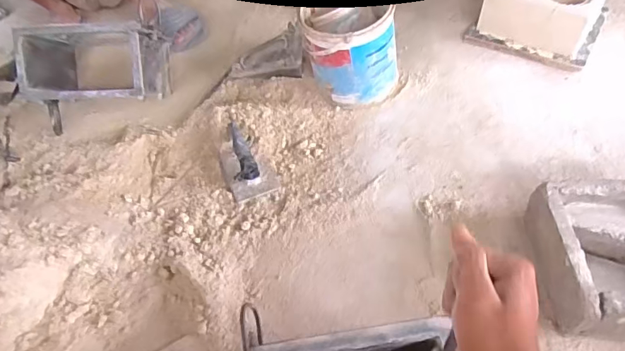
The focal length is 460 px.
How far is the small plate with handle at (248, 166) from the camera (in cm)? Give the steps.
Opposite edges: (228, 123), (266, 193)
Physical size ≈ 14.8 cm
Apparent size = sqrt((266 - 228)^2 + (193 - 123)^2) = 80 px
Depth = focal length * physical size / apparent size = 460 * 14.8 / 80 = 85.1 cm
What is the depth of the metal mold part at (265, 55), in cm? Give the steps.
Opposite edges: (228, 73), (303, 72)
Physical size ≈ 16.7 cm
Apparent size = sqrt((303 - 228)^2 + (73 - 72)^2) = 75 px
Depth = focal length * physical size / apparent size = 460 * 16.7 / 75 = 102.4 cm
